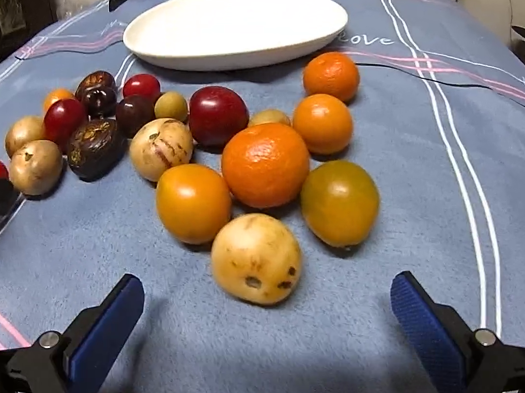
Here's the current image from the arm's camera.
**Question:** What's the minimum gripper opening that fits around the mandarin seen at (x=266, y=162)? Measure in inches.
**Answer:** 1.7 inches wide.

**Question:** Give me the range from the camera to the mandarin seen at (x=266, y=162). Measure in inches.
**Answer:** Looks like 5.4 inches.

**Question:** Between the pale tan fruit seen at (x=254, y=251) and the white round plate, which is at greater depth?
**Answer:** Looks like the white round plate.

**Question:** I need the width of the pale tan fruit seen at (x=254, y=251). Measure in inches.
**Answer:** Just about 1.4 inches.

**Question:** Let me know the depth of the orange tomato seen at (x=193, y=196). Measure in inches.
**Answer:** I'd say 5.0 inches.

